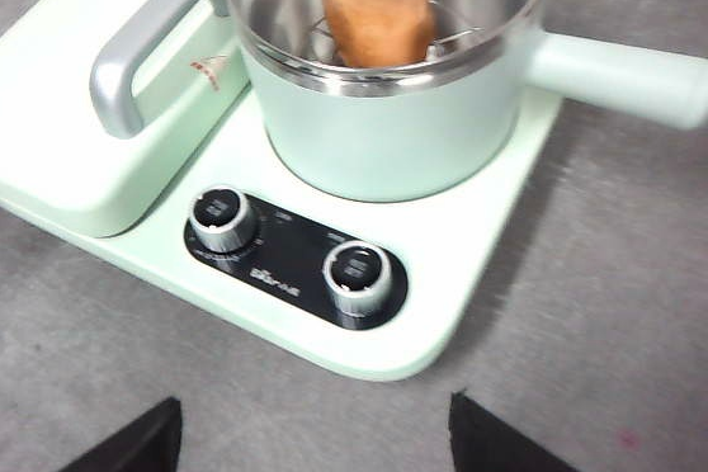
Question: width of the knob near (x=221, y=215)?
Answer: 33 millimetres

